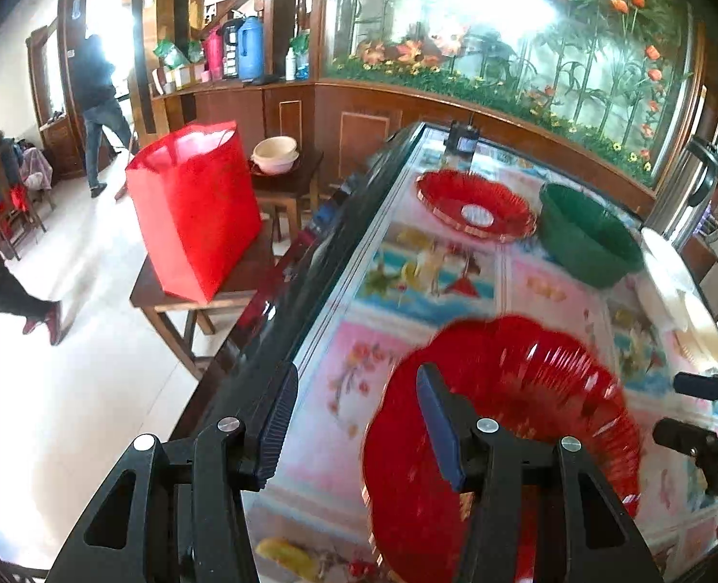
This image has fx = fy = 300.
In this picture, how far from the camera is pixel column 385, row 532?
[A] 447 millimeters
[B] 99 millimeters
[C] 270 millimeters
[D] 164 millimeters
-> [B]
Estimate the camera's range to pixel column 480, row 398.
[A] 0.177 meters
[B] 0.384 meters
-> [A]
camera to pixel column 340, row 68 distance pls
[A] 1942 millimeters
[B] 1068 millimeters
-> [B]
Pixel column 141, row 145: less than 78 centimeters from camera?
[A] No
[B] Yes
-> [A]
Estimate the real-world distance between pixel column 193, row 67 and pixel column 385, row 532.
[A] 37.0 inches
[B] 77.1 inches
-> [B]
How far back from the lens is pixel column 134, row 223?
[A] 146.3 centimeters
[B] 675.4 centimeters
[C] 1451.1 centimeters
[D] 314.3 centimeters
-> [A]
